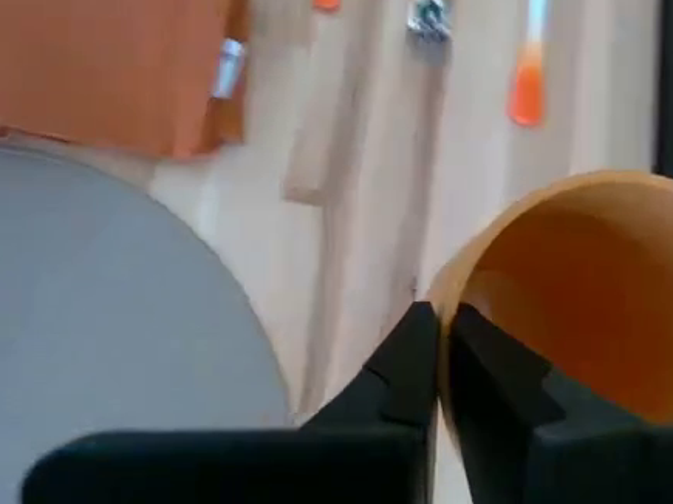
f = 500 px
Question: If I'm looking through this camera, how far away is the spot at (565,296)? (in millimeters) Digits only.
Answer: 155

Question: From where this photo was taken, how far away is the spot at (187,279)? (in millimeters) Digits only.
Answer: 291

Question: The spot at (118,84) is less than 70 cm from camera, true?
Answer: yes

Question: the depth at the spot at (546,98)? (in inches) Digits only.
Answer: 12.2

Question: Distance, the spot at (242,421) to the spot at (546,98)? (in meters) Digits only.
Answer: 0.268

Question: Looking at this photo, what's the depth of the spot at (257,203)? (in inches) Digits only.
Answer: 11.8

